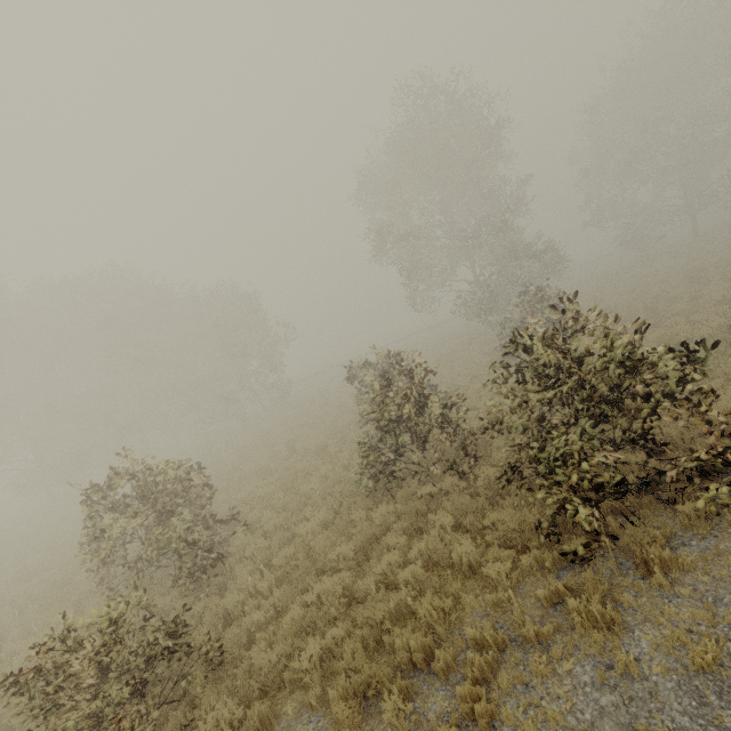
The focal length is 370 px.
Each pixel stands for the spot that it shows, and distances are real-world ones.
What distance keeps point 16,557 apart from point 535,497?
75.9 feet

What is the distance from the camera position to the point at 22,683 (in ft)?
15.8

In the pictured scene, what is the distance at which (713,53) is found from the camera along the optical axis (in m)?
27.4

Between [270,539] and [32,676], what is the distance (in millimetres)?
5216

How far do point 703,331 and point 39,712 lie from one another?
17370 mm

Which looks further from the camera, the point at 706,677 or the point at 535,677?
the point at 535,677

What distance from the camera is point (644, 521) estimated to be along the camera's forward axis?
19.4ft

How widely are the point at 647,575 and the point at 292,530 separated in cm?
786

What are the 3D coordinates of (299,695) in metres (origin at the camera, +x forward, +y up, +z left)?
(5.45, -4.91, 0.98)

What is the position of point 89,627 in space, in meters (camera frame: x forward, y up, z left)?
(5.13, -3.68, 3.87)

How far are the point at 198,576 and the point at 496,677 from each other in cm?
760

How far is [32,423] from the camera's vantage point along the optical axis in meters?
28.0

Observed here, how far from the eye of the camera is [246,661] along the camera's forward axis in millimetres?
6137

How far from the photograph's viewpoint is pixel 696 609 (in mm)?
4348

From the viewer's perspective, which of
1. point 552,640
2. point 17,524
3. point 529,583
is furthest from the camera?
point 17,524

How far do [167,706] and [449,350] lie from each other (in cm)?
2448

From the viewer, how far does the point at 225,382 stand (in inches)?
1211

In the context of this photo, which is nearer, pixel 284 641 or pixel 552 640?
pixel 552 640

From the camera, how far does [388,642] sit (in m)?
5.56

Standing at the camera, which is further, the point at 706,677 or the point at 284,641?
the point at 284,641

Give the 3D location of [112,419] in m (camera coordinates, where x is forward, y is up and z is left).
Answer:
(27.83, -4.13, 19.26)

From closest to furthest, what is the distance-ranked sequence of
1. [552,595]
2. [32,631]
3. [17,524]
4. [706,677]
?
[706,677] < [552,595] < [32,631] < [17,524]

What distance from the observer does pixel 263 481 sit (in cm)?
1528
